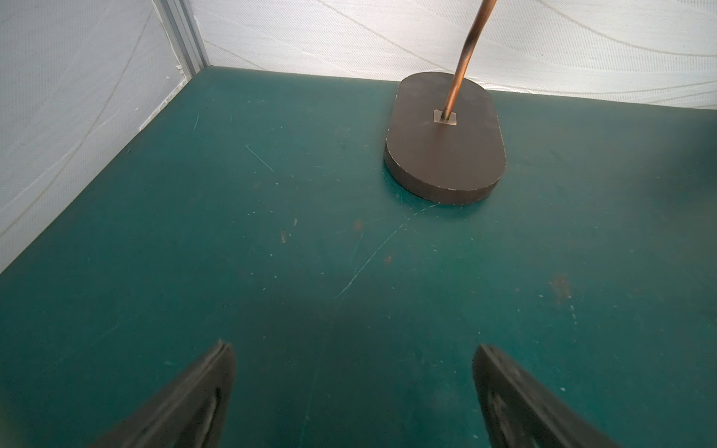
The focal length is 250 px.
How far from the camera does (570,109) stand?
13.35 inches

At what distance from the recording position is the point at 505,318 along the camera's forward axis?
17.2 cm

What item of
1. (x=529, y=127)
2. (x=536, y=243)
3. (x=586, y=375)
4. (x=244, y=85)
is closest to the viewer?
(x=586, y=375)

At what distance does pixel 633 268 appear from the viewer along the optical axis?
0.20 meters

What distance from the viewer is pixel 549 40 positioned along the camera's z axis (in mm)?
332

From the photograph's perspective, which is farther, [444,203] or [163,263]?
[444,203]

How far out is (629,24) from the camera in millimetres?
312

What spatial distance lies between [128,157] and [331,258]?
0.781 ft

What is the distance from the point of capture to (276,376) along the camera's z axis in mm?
148

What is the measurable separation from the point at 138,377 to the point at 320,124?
26.1cm

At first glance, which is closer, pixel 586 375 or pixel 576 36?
pixel 586 375

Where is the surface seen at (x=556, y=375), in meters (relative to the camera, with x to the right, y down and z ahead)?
(0.123, 0.090, 0.153)

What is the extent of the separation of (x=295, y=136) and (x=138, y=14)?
0.24 m

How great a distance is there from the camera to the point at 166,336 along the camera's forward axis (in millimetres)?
159

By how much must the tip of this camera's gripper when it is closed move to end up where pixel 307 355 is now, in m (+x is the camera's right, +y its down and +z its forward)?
(-0.030, 0.029, 0.060)

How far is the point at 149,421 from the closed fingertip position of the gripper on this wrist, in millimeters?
61

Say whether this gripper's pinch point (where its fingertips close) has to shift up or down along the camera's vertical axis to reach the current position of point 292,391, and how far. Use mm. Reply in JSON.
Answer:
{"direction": "down", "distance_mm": 43}

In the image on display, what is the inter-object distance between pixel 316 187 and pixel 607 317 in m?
0.24

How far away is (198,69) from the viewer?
0.39 meters

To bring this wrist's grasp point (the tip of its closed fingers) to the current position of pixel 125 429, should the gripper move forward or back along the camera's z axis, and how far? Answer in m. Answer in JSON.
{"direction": "back", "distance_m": 0.036}

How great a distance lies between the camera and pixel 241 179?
24.3cm

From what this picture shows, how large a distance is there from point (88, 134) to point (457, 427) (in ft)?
1.33

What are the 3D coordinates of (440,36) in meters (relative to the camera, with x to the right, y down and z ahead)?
(0.118, -0.232, 0.344)

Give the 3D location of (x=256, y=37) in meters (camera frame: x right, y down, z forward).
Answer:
(-0.144, -0.247, 0.367)

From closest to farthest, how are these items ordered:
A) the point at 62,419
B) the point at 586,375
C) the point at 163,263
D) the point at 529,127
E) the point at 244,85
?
the point at 62,419 < the point at 586,375 < the point at 163,263 < the point at 529,127 < the point at 244,85

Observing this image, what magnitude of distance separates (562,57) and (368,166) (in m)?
0.32
